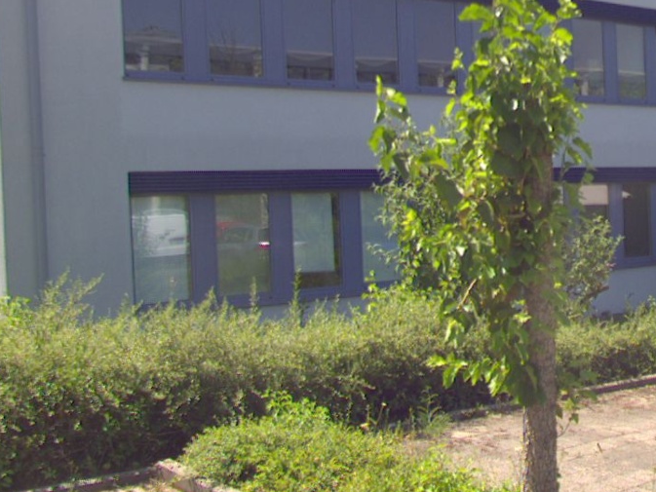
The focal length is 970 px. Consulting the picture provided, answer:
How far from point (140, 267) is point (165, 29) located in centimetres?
332

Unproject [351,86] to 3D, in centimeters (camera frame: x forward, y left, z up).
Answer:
(1577, -42, 251)

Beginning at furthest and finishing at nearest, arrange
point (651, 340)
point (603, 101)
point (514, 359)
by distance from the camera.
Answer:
point (603, 101)
point (651, 340)
point (514, 359)

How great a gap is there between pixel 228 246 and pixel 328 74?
312 cm

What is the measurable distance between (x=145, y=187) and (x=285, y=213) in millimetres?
2231

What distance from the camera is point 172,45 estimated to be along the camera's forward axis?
14.4 metres

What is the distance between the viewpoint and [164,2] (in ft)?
47.1

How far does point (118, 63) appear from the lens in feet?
45.0

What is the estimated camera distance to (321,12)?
15.6 meters

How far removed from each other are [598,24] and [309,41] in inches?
304

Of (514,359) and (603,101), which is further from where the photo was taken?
(603,101)

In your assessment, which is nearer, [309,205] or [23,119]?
[23,119]

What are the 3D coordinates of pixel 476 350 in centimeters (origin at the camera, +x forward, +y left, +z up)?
(726, -113, -77)

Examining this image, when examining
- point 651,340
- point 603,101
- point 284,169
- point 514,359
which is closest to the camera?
point 514,359

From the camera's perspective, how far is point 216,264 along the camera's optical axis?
1471 cm

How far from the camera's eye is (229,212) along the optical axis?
14798 mm

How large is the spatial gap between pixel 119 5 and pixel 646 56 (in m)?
11.0

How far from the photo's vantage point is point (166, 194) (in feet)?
46.2

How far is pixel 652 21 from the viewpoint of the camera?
19228 mm

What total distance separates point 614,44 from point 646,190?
9.73ft

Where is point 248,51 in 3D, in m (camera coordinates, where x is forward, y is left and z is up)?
(14.97, 1.16, 2.87)

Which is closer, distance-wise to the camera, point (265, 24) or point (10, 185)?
point (10, 185)

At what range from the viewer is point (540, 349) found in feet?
24.9
